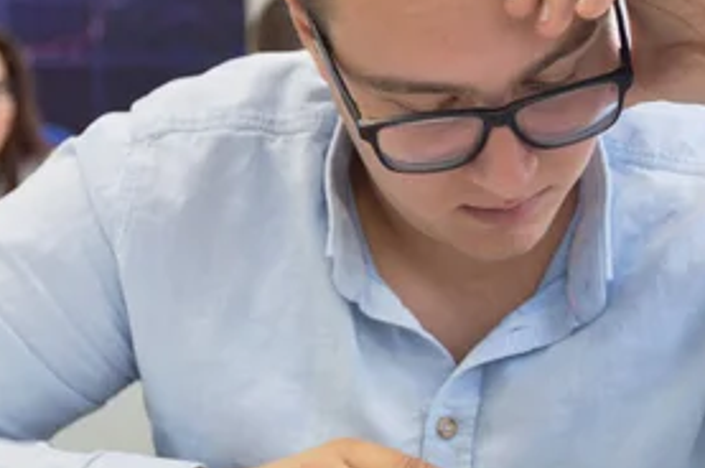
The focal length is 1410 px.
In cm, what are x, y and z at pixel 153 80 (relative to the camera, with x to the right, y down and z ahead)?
(-67, -52, 476)

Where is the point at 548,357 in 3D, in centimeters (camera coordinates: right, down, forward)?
(14, 9, 99)

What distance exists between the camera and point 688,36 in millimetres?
945

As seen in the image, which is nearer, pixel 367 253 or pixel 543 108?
pixel 543 108

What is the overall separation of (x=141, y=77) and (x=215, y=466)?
381 cm

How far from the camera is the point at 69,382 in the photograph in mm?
1051

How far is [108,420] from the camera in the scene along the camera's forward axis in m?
2.12

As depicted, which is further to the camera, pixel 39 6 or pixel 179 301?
pixel 39 6

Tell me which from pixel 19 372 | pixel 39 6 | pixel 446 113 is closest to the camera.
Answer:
pixel 446 113

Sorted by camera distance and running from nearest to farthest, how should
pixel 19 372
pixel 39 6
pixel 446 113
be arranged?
pixel 446 113
pixel 19 372
pixel 39 6

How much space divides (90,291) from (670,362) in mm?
425

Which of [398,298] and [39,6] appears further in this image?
[39,6]

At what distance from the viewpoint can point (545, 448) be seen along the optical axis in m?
0.99

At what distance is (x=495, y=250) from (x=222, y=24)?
391 centimetres

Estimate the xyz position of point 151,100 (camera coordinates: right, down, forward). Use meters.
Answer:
(-0.16, -0.11, 1.12)

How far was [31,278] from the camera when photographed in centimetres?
103

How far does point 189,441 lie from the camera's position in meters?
1.06

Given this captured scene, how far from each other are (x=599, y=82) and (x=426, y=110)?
115 millimetres

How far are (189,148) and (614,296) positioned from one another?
0.34m

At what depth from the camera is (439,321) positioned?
3.35 ft

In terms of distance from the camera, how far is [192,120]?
1.09 metres

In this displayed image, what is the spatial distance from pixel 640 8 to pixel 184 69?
3882 mm

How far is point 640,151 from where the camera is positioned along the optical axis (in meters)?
1.05
